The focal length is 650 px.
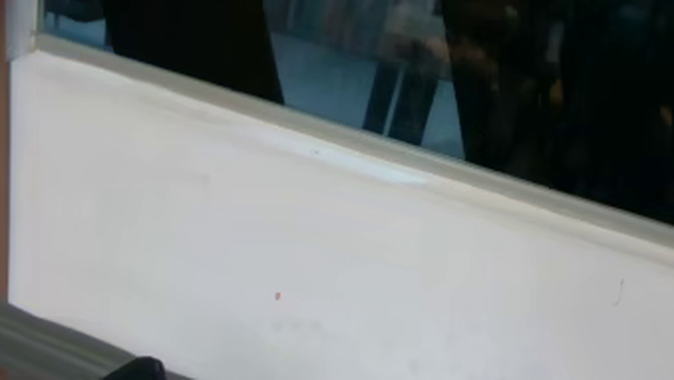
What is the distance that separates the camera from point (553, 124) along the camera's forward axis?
645 mm

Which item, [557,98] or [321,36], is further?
[321,36]

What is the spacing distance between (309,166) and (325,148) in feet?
0.089

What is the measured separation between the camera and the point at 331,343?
0.775 m

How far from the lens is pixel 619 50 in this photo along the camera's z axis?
0.600 metres

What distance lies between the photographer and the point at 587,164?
649 millimetres

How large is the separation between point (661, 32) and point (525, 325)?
1.102 ft

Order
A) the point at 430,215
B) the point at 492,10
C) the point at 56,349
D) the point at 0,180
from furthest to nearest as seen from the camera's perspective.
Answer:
the point at 0,180, the point at 430,215, the point at 492,10, the point at 56,349

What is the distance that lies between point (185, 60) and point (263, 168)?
149 millimetres

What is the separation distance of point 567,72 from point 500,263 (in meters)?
0.211

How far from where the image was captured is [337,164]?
27.10 inches

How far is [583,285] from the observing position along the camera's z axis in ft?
2.149

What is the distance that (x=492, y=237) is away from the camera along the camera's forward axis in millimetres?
667

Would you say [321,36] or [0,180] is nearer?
[321,36]

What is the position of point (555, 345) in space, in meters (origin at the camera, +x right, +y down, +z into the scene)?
(0.240, 0.171, 0.689)

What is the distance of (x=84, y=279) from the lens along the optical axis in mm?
837

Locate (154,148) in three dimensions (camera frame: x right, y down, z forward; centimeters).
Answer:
(-19.8, -4.7, 74.3)

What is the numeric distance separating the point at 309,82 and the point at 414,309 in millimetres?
276

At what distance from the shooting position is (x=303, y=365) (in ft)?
2.623

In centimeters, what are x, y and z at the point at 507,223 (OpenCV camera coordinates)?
(17.8, 3.5, 65.6)

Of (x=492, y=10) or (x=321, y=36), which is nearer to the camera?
(x=492, y=10)

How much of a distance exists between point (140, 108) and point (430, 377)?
0.443m

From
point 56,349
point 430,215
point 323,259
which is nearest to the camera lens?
point 56,349
